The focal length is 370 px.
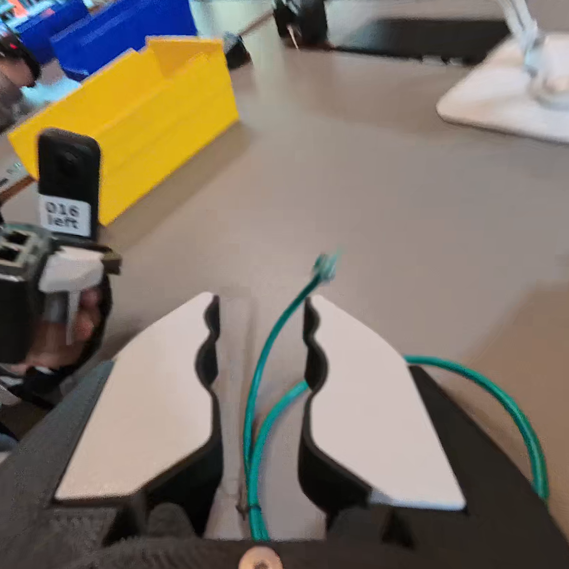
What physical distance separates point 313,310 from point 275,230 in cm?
28.6

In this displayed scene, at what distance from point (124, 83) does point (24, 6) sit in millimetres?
5296

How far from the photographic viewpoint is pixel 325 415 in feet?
0.26

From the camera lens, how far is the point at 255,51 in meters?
0.75

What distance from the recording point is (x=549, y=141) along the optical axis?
0.37 metres

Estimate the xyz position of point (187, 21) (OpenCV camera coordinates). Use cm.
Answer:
(-22.7, -58.8, 88.1)

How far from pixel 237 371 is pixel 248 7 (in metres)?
0.98

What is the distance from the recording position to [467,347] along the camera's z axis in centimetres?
25.9

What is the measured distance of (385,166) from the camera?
0.41 metres

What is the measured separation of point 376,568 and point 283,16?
85.1 centimetres

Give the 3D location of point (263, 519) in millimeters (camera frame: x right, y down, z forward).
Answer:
(-14, 150, 217)

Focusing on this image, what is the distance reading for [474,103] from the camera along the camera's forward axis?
43.1 centimetres

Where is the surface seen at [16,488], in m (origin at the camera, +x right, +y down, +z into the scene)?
(-0.047, 0.036, 0.058)

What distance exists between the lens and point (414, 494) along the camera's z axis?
0.206ft

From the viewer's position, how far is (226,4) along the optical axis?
1.02 meters

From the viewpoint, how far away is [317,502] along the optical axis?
0.07 meters
